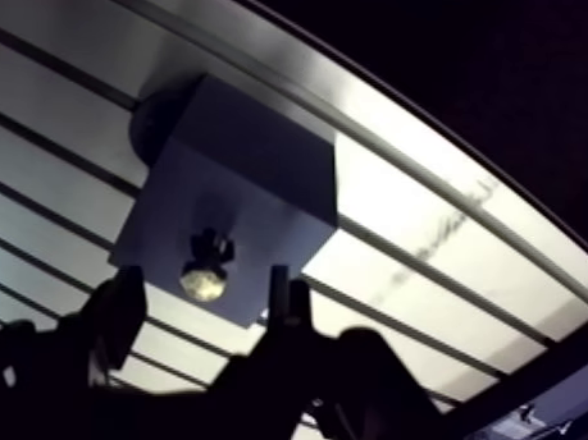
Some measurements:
Input: Tell me the distance from the viewpoint to the bolt seen at (204,279).
[a] 0.32 metres
[b] 0.18 metres
Output: b
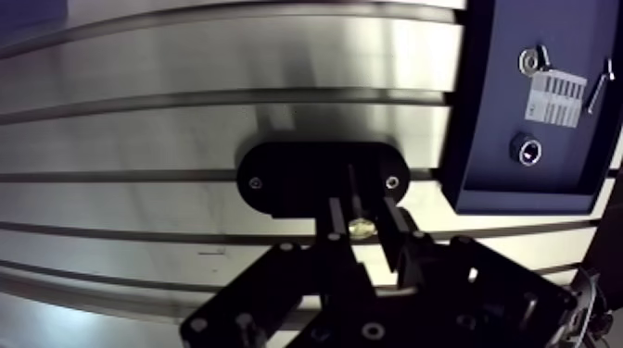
Input: Tell me the distance from the viewpoint to the spot at (241,38).
[a] 0.42 metres
[b] 0.18 metres
[c] 0.27 metres
Output: b
